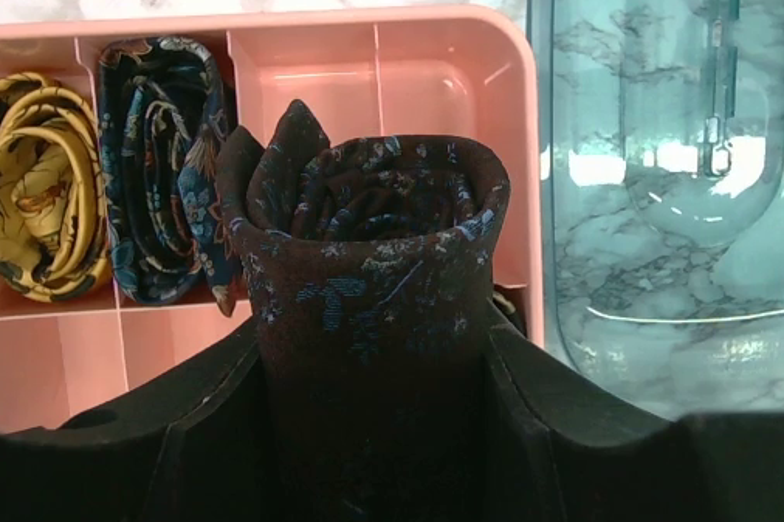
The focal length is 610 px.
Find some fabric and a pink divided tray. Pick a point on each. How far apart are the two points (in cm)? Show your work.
Fabric: at (39, 208), depth ≈ 25.5 cm
Pink divided tray: at (400, 70), depth ≈ 32.4 cm
Gap across the image ≈ 17.0 cm
Depth gap = 32.4 − 25.5 = 6.9 cm
Total distance = √(gap across the image² + depth gap²) = √(17.0² + 6.9²) = 18.3 cm
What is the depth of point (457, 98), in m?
0.330
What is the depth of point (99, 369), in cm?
30.9
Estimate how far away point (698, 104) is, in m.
0.343
